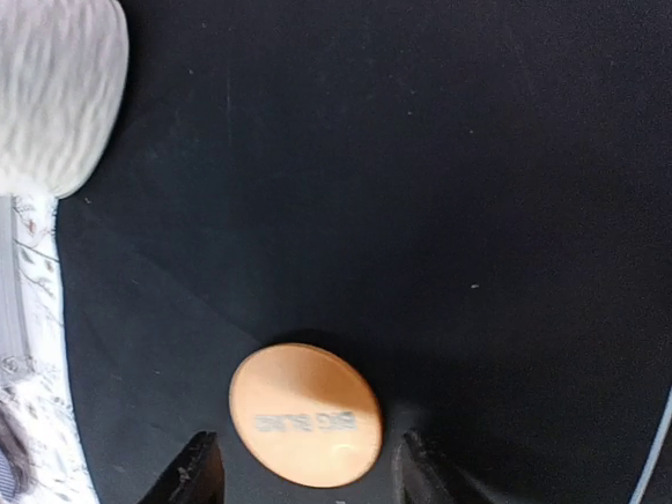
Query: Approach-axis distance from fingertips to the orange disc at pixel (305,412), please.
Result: 0.014 m
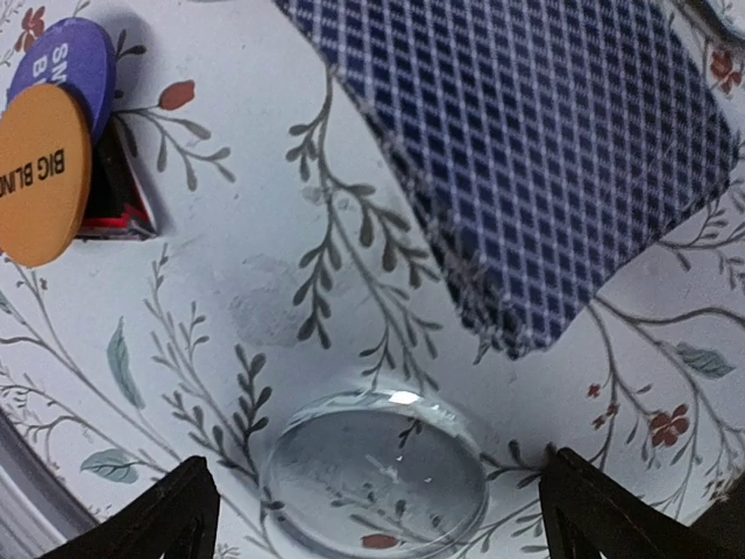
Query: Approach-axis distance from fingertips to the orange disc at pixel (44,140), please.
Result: 0.017 m
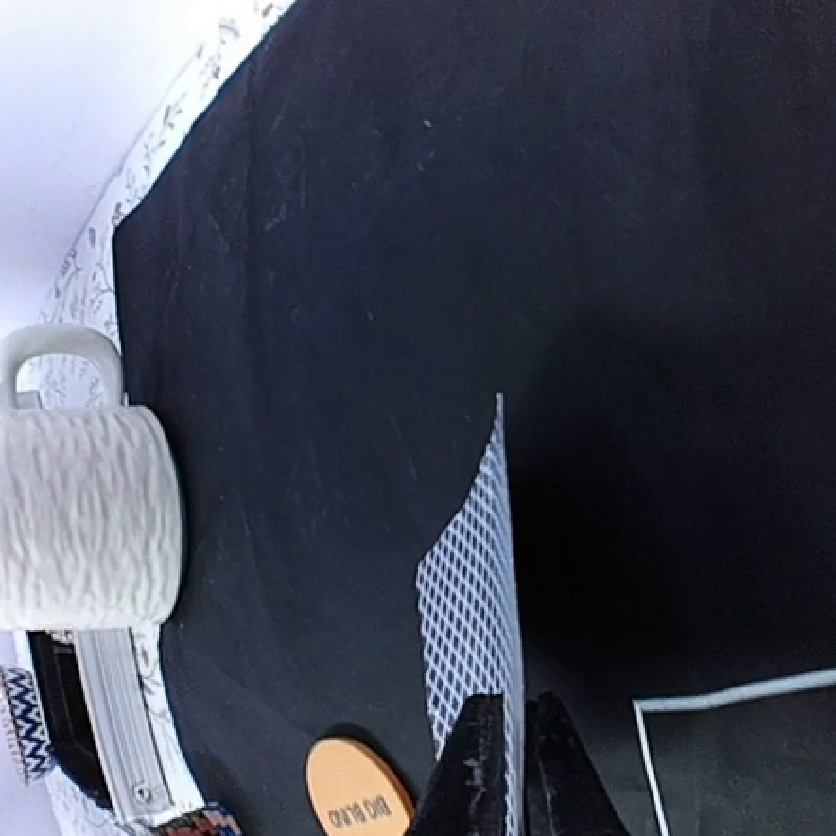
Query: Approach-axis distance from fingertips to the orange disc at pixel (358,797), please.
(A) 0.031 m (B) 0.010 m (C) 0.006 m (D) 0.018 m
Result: A
